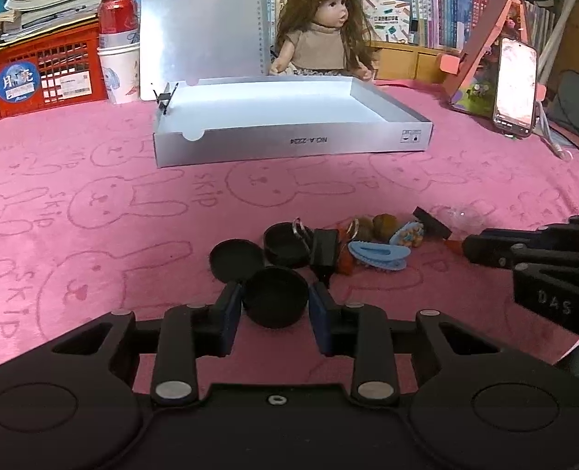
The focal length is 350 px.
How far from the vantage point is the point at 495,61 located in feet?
1.550

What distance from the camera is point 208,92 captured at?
479mm

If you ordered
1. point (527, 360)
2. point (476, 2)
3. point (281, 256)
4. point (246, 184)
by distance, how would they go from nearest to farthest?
point (527, 360)
point (281, 256)
point (246, 184)
point (476, 2)

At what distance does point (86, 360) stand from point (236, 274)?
5.47 inches

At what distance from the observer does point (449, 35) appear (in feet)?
2.211

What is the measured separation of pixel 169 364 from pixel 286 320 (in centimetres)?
10.5

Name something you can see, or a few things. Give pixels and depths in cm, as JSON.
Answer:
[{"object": "blue hair clip", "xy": [377, 254], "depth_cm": 21.2}, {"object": "doll", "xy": [328, 38], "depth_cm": 52.6}, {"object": "binder clip", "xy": [323, 250], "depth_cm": 19.4}, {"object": "black cap", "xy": [275, 302], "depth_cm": 16.6}, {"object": "open grey box", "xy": [293, 144], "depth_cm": 32.9}, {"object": "pink cloth", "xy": [48, 212], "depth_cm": 24.2}]

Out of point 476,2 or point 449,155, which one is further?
point 476,2

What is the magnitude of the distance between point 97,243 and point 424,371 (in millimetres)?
222

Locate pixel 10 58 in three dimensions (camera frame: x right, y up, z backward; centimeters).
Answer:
(-51.2, 31.2, -41.2)

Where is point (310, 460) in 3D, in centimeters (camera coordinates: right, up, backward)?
(0.4, -3.6, -4.7)

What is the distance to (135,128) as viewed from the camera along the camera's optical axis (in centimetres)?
39.4

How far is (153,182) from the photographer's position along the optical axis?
0.939 feet

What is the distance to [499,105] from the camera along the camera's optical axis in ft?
1.513

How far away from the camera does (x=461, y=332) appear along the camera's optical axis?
0.080 meters

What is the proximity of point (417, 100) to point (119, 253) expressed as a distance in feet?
1.894

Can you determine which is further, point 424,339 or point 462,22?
point 462,22

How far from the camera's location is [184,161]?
1.017 feet
